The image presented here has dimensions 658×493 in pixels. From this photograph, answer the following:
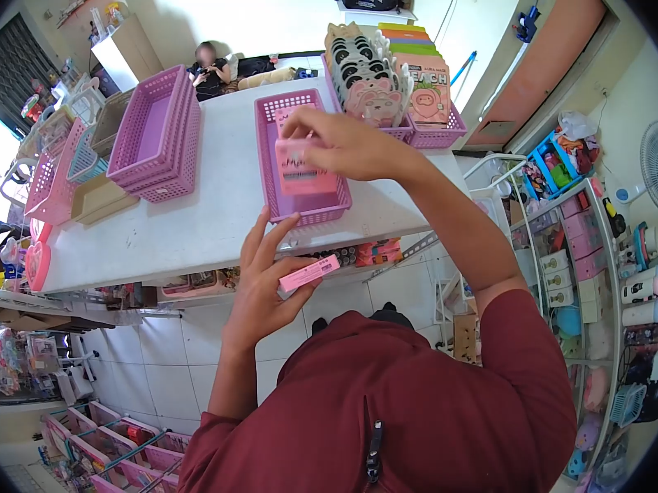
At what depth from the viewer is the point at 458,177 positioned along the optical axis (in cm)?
45.8

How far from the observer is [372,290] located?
1.51 meters

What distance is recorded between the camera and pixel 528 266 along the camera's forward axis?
1.12 metres

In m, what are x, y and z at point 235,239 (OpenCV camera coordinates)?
(-0.154, -0.011, 0.397)

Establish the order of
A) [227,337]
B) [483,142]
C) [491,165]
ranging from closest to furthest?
1. [227,337]
2. [483,142]
3. [491,165]

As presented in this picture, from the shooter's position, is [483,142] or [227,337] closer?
[227,337]

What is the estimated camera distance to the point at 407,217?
410 mm

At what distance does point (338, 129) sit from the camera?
0.25m

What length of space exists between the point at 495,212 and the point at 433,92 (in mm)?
995

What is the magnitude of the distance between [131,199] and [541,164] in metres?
2.40

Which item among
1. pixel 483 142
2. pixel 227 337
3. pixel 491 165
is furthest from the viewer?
pixel 491 165

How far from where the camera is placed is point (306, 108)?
0.857 feet

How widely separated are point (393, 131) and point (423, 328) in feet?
4.25

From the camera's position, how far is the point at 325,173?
1.090ft

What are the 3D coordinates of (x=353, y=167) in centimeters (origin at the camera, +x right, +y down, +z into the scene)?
(2.6, -8.2, 25.5)

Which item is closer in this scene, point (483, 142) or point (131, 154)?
point (131, 154)

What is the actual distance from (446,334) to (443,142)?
1.20 meters

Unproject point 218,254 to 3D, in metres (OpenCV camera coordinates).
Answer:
(-0.181, 0.014, 0.390)

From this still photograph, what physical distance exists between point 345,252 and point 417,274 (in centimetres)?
83.3

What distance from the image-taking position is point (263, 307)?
0.969 feet

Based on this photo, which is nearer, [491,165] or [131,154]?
[131,154]

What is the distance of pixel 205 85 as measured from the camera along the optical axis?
1670 millimetres

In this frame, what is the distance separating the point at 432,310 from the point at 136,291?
1493mm
